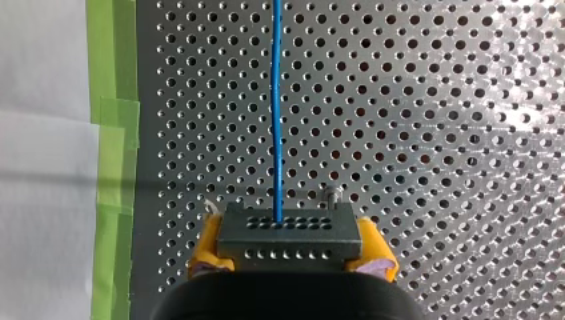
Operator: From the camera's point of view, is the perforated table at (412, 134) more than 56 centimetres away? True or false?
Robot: false
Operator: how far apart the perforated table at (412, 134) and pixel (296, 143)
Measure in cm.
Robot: Around 10.5 centimetres, point to point.
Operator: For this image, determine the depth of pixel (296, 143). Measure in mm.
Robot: About 377 millimetres from the camera.
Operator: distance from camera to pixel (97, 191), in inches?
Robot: 16.2 inches from the camera.
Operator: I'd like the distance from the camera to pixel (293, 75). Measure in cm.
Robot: Looks like 36.8 centimetres.
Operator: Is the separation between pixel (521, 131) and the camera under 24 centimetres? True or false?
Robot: false
